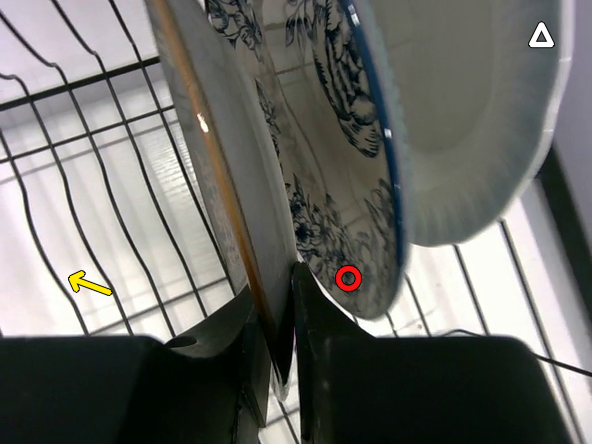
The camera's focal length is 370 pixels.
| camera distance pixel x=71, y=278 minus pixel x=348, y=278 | 2.7 inches. |
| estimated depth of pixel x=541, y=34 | 4.3 inches. |
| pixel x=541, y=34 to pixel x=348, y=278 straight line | 5.2 inches. |
